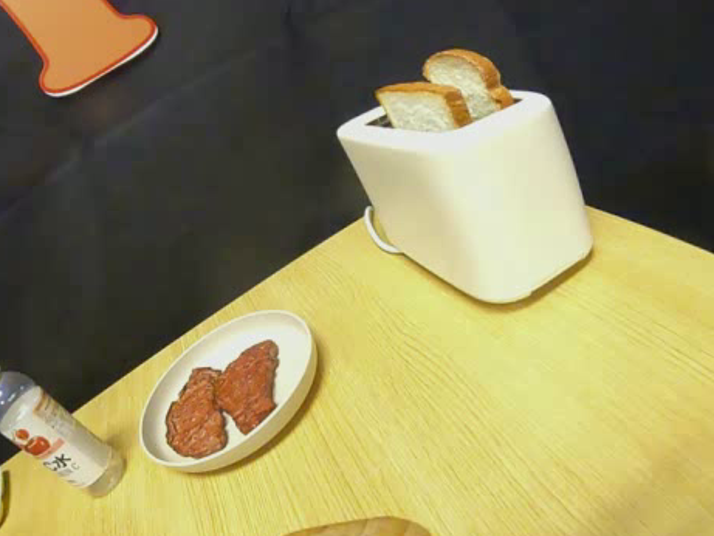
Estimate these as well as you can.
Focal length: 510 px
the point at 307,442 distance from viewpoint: 0.358 m
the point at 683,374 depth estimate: 0.256 m
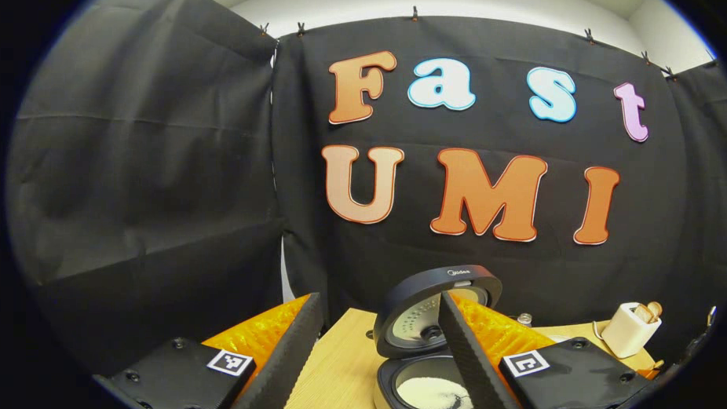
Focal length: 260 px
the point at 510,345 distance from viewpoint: 0.079 m
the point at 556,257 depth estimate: 0.641 m
